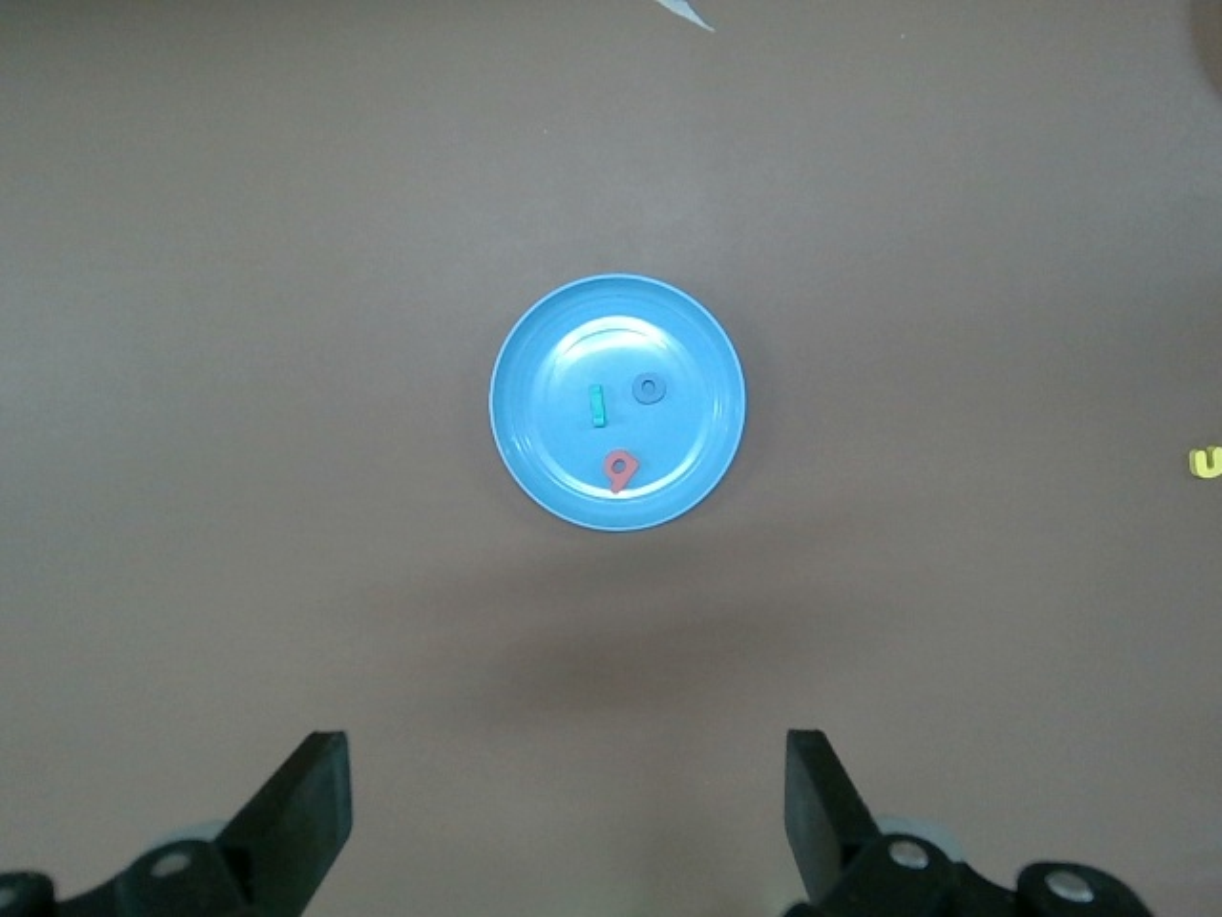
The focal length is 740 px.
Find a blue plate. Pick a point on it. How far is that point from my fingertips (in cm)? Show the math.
Where the fingertips would meet: at (570, 746), depth ≈ 16.4 cm
Blue plate: at (617, 400), depth ≈ 58.7 cm
Forward = object depth − fingertip depth = 58.7 − 16.4 = 42.3 cm
Right of the fingertips ≈ 1.1 cm
Down from the fingertips ≈ -11.5 cm
Straight-line distance = √(forward² + right² + down²) = √(42.3² + 1.1² + (-11.5)²) = 43.8 cm
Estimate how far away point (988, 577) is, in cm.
60.9
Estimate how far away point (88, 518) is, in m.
0.602
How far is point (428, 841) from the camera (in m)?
0.636
